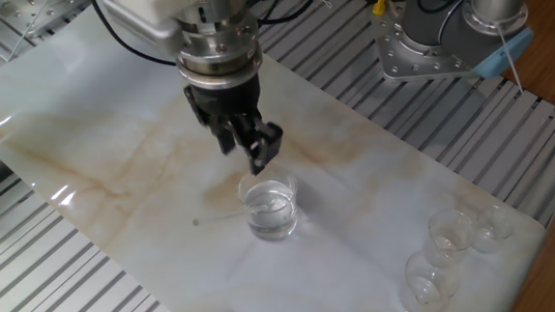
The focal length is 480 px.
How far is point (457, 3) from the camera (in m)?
0.892
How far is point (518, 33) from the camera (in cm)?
83.9
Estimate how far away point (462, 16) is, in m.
0.864
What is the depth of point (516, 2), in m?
0.775
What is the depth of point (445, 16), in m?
0.901
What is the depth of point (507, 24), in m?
0.816
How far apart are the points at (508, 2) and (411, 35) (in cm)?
25.2
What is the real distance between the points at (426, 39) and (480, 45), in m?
0.151
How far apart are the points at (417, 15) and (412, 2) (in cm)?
2.6
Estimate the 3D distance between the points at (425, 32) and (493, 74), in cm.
16.8
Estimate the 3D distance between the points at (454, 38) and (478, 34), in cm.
6.9
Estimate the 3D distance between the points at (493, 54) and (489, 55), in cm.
0.8
